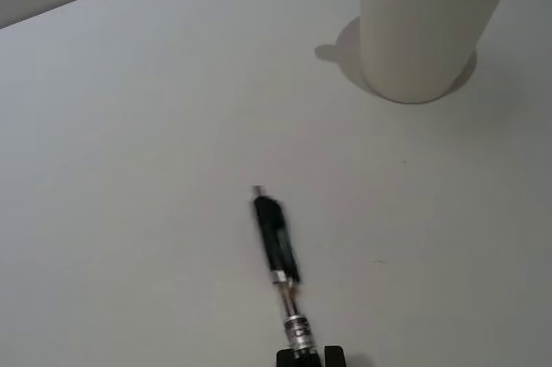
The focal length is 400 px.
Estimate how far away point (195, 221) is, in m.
0.21
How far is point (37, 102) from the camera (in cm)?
24.5
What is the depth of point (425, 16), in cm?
18.1
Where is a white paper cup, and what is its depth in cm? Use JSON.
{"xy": [419, 37], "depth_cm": 19.3}
